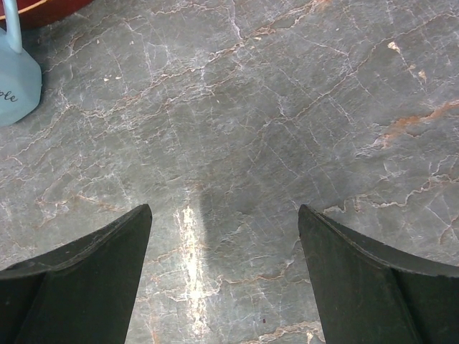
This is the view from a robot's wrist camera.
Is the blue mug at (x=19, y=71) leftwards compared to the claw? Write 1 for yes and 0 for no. 1
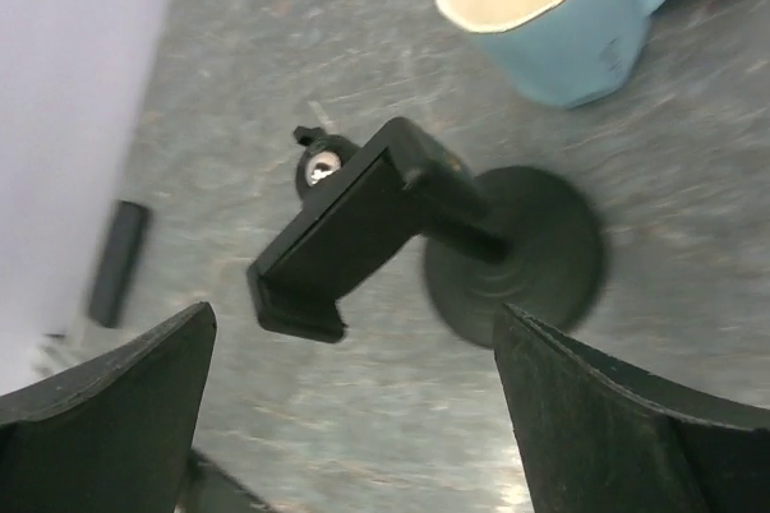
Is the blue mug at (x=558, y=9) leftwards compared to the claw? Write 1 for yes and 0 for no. 0
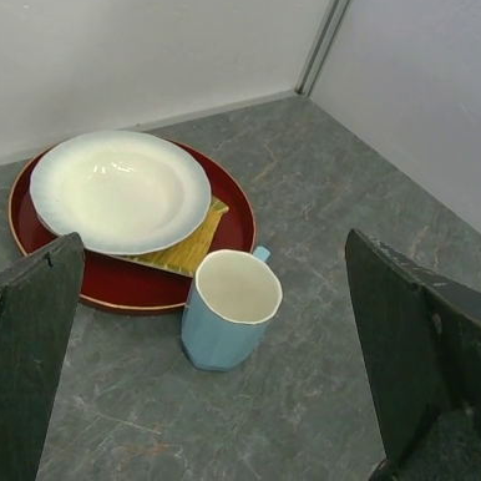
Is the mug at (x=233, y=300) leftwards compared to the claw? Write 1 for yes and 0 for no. 0
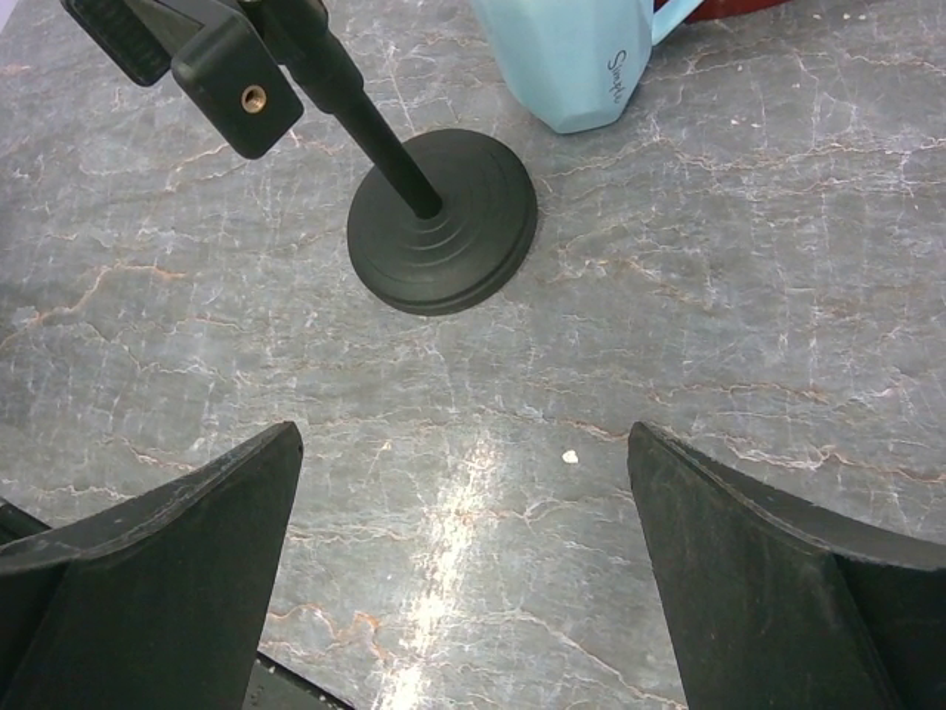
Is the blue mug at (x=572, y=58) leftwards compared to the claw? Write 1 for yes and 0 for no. 0
